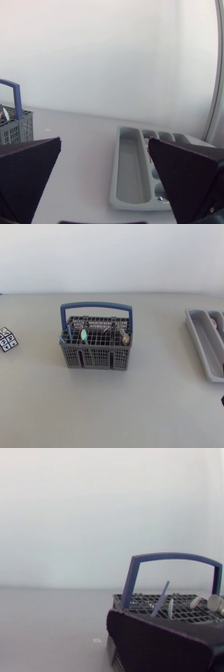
Am I right that the basket located at x=171, y=606 is closer to the camera than the point at x=216, y=584, or not? Answer: yes
How much distance separates the camera from the point at x=214, y=618? Round it. Tell me briefly. Answer: Approximately 35 centimetres.
Which is the far one, the point at x=89, y=661 or the point at x=93, y=612? Tell me briefly. Answer: That would be the point at x=93, y=612.
Say which is more distant from the camera: the point at x=32, y=645 or the point at x=173, y=480. Tell me briefly. Answer: The point at x=173, y=480, by depth.
